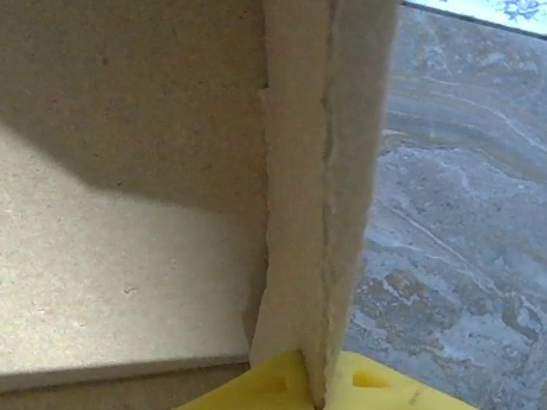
> From the camera, how far is the spot at (67,366)?
(1) 472 mm
(2) 849 mm
(3) 263 mm
(4) 146 mm
4
> The spot at (458,248) to the spot at (466,281), how far? No need to be exact.
21 mm
> Give an estimate of the distance between the spot at (67,366) and the spot at (405,21).
(1) 339 mm
(2) 163 mm
(3) 78 mm
1
> checking depth order, the spot at (168,212) or the spot at (458,248) nearer the camera?
(1) the spot at (458,248)
(2) the spot at (168,212)
2
> Range to the spot at (466,281)?
(1) 333 mm
(2) 535 mm
1
> Depth estimate for the spot at (503,109), please.
(1) 106 mm
(2) 199 mm
(3) 373 mm
3
